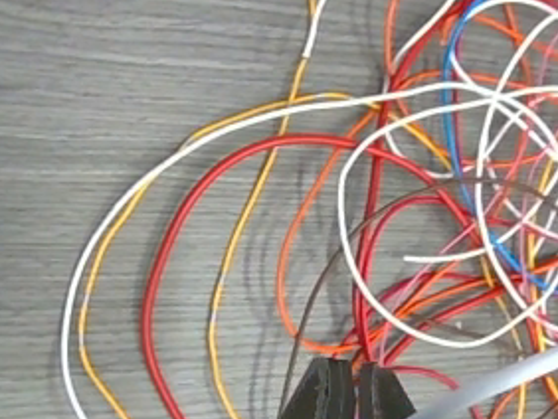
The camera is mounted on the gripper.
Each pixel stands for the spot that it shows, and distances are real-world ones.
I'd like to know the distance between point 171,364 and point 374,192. About 9.0 cm.
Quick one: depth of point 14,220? About 24.3 cm.
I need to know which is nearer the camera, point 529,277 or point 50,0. Point 50,0.
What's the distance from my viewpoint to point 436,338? About 27.8 cm.
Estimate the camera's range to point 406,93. About 27.4 cm.
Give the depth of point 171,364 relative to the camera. About 25.7 cm.
